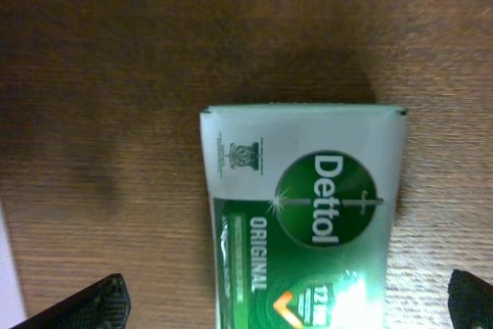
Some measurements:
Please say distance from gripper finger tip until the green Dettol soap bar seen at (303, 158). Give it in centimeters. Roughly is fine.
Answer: 4 centimeters
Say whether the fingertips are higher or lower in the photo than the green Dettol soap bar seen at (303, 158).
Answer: lower
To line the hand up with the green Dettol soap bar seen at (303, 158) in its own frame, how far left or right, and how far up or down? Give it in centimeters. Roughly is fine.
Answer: right by 1 centimeter; up by 4 centimeters
